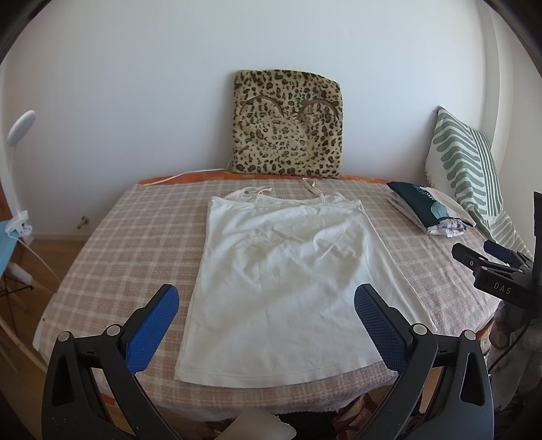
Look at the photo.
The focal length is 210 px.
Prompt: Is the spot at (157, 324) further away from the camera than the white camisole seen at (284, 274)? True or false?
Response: False.

